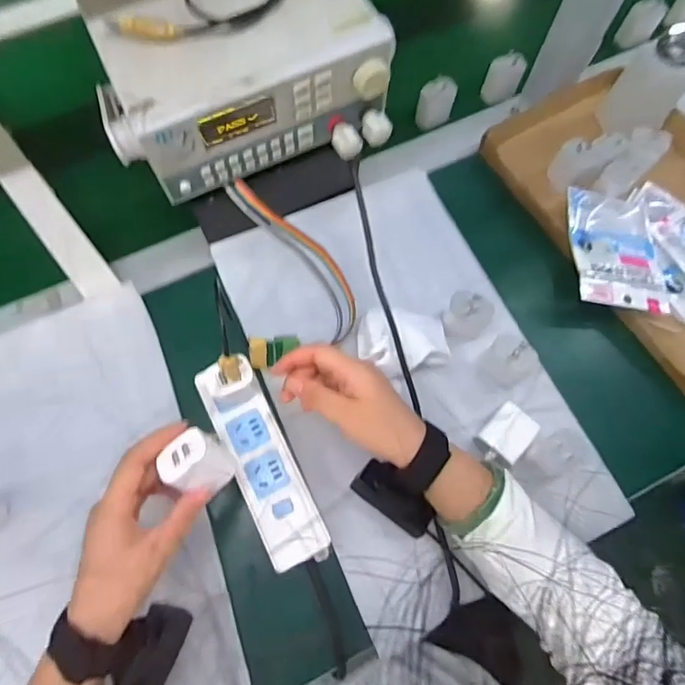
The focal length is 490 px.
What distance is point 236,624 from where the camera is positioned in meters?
0.432

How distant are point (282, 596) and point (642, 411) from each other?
0.408 m

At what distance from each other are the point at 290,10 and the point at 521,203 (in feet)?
1.057

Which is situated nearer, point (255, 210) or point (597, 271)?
point (255, 210)

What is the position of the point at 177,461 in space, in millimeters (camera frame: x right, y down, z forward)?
(-123, 88, 363)

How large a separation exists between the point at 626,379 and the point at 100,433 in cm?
54.1

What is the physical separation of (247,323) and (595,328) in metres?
0.371

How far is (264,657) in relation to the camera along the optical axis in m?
0.428

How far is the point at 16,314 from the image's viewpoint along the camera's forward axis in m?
0.505

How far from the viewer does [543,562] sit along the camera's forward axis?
39.2 centimetres

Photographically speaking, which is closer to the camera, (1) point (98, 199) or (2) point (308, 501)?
(2) point (308, 501)

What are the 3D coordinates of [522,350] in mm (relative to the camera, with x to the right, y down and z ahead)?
(162, 6, 452)

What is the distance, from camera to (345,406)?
39.3cm

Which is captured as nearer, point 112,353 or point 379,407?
point 379,407

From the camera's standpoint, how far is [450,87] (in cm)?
57.5

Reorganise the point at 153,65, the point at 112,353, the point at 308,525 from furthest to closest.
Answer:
1. the point at 112,353
2. the point at 308,525
3. the point at 153,65

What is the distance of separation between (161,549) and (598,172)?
56.8 centimetres

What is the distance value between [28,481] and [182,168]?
0.326m

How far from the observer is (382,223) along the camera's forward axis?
1.797 feet

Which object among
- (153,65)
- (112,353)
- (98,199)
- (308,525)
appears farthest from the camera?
(98,199)

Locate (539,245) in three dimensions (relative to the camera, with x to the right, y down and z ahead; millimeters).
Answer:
(218, -108, 548)

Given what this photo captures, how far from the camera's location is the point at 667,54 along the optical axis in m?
0.492

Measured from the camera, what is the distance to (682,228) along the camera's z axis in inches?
20.74
